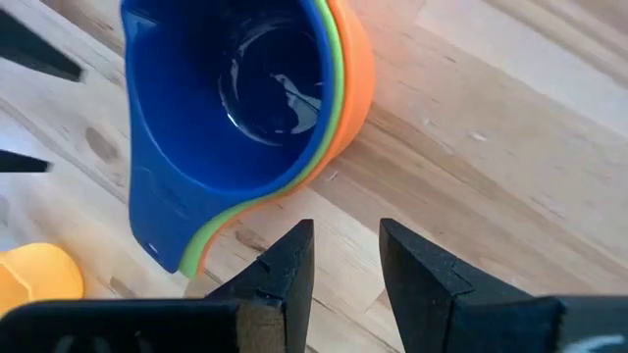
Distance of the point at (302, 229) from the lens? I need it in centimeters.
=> 9.3 centimeters
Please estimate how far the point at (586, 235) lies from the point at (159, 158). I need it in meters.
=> 0.167 meters
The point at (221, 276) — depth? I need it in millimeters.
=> 207 millimeters
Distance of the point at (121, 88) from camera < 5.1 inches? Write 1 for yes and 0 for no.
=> 0
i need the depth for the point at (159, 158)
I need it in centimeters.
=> 11.2 centimeters
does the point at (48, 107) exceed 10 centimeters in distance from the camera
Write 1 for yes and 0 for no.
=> 1
